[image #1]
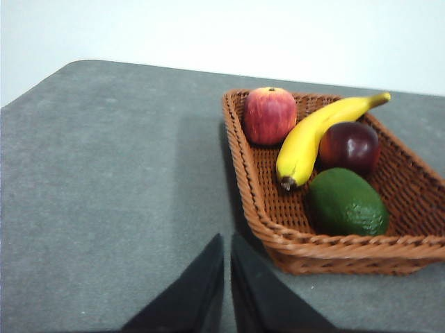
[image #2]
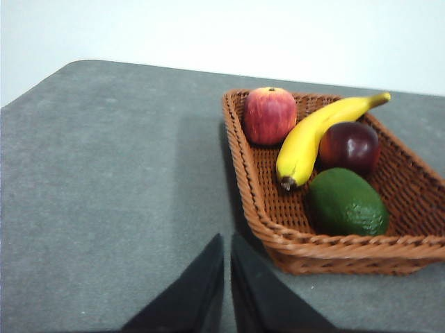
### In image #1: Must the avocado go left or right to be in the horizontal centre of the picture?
Left

